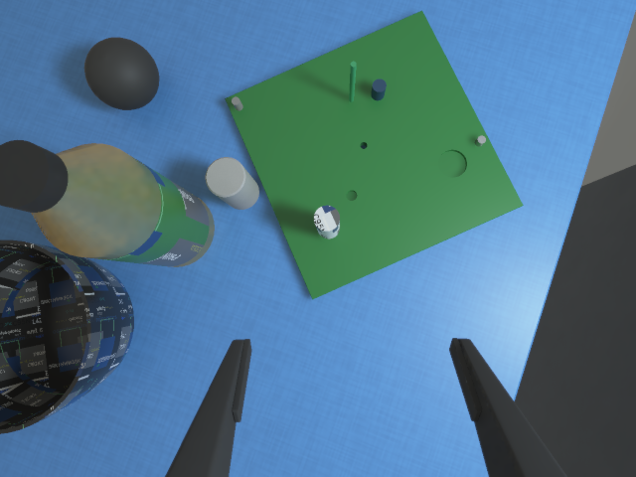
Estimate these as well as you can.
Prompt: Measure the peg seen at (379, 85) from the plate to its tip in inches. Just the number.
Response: 0.6

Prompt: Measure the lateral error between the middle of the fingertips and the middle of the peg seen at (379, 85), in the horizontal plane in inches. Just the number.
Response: 7.2

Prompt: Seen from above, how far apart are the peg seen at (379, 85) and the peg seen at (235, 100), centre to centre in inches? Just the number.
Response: 4.7

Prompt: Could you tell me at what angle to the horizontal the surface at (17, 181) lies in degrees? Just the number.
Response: 0

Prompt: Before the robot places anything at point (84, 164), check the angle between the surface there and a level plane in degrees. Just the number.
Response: 61

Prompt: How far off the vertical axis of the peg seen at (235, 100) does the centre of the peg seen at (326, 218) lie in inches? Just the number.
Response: 5.2

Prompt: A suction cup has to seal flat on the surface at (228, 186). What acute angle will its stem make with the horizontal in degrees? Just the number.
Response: 90

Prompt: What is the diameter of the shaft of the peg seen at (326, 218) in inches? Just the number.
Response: 0.7

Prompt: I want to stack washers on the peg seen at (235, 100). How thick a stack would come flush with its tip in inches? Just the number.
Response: 0.5

